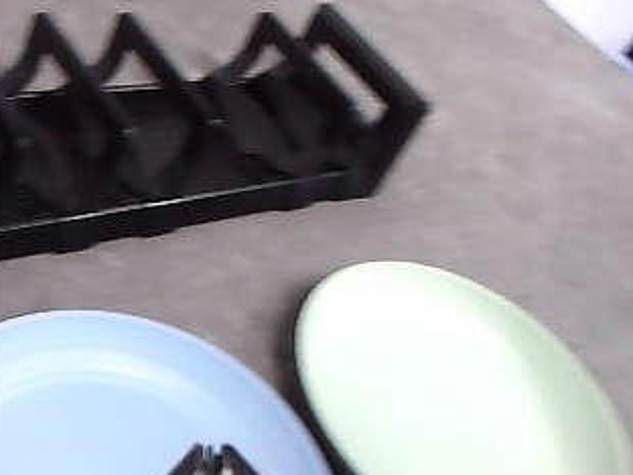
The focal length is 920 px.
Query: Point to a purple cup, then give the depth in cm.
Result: I can't find the purple cup in this picture.
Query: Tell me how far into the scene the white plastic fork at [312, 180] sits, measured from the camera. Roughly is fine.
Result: I'd need a view that shows the white plastic fork, and this one doesn't.
Query: Can you tell how far the green plate at [461, 409] is from the camera? Roughly is fine.
Result: around 53 cm
